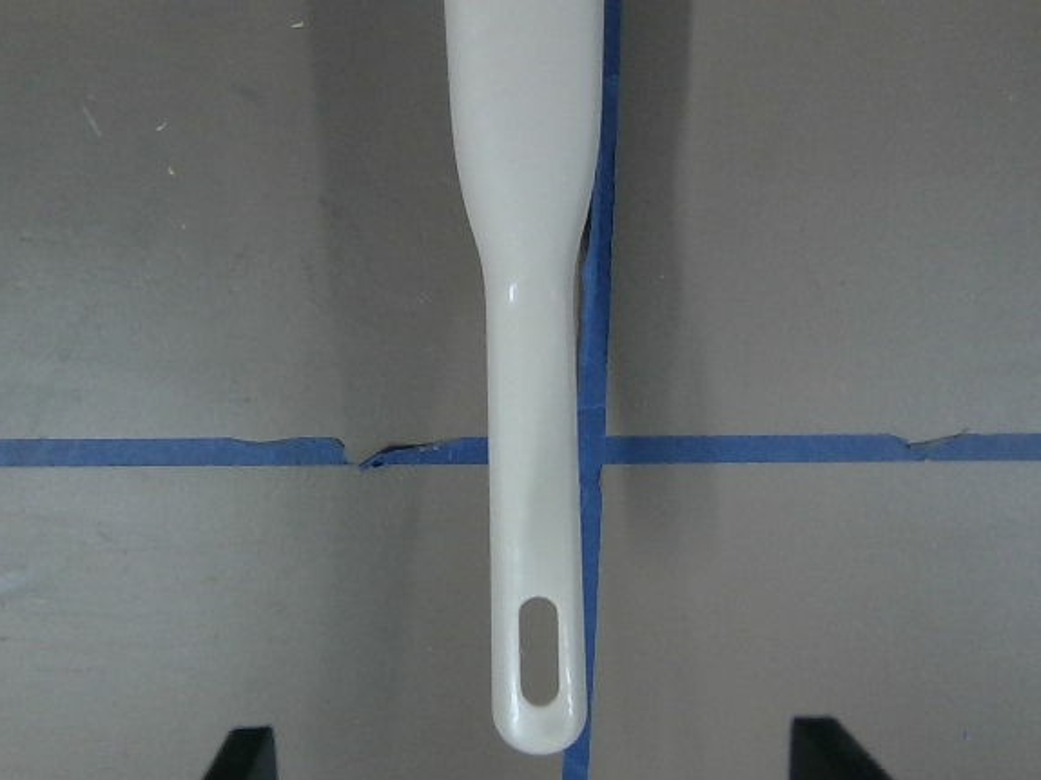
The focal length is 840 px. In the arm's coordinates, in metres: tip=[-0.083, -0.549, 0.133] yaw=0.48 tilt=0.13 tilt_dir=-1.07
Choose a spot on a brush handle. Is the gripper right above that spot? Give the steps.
Brush handle: at (523, 55)
Where the gripper would land: (511, 610)
Gap right in the picture ≈ 0.005 m
Gap up in the picture ≈ 0.137 m
Picture right, in the arm's axes = (cos(yaw), sin(yaw)) = (cos(0.48), sin(0.48)) = (0.887, 0.462)
Picture up, in the arm's axes = (-sin(yaw), cos(yaw)) = (-0.462, 0.887)
Move = gap right · picture right + gap up · picture up = 0.005 · (0.887, 0.462) + 0.137 · (-0.462, 0.887) = (-0.059, 0.124) m
Target = tip + move = (-0.083, -0.549) + (-0.059, 0.124) = (-0.142, -0.425) m
Distance to move = √((-0.059)² + 0.124²) = 0.137 m
Lined up (within 0.02 m)? 0.137 ≥ 0.02, so no
